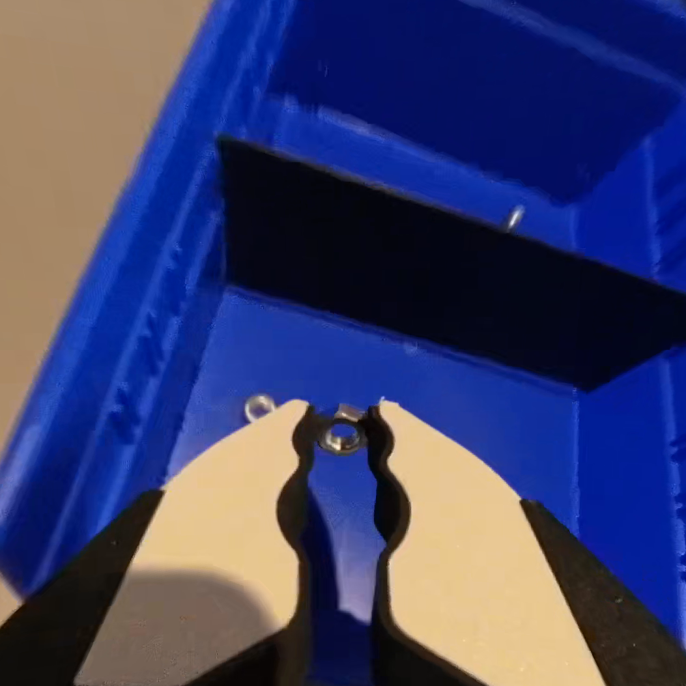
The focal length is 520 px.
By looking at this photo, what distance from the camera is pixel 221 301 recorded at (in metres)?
0.24

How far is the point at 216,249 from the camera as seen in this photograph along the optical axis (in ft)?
0.69

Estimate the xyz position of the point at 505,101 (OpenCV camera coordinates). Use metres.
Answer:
(0.084, -0.119, 0.301)

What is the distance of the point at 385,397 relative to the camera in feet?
0.79

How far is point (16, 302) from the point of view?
0.22 m

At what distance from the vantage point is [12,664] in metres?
0.06

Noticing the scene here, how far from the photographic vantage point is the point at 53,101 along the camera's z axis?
27.6 centimetres

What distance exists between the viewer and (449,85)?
0.981 feet

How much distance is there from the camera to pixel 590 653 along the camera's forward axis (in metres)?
0.06

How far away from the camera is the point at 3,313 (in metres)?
0.21
